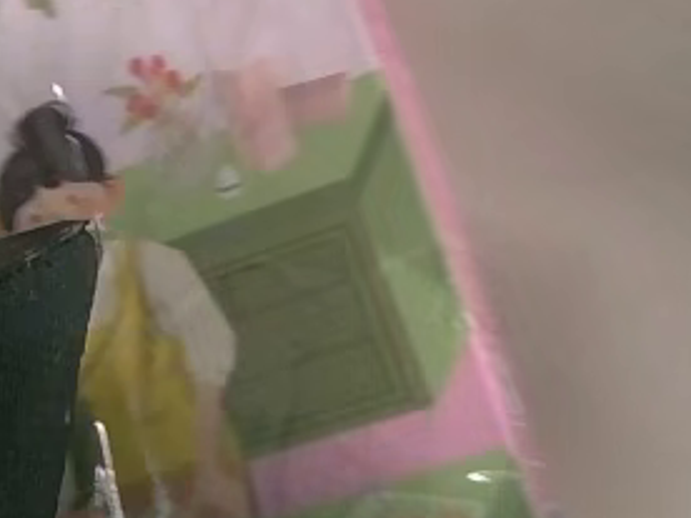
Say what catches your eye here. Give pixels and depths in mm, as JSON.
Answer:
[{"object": "carton", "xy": [199, 111], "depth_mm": 116}]

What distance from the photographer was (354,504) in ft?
0.336

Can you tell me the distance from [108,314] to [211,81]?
0.098 ft

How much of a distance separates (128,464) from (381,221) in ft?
0.125

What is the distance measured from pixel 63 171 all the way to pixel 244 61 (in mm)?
25

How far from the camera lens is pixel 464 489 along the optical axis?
10.2 centimetres

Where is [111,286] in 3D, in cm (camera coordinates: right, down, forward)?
(-2.7, 0.3, 11.3)

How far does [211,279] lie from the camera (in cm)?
11.2

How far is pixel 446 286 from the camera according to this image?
0.358 feet

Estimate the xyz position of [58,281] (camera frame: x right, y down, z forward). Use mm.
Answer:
(-27, 2, 93)

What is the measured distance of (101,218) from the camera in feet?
0.379

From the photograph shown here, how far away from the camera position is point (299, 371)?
108 millimetres

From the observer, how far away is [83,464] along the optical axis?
0.353ft

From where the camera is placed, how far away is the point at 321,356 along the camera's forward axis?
0.108 metres
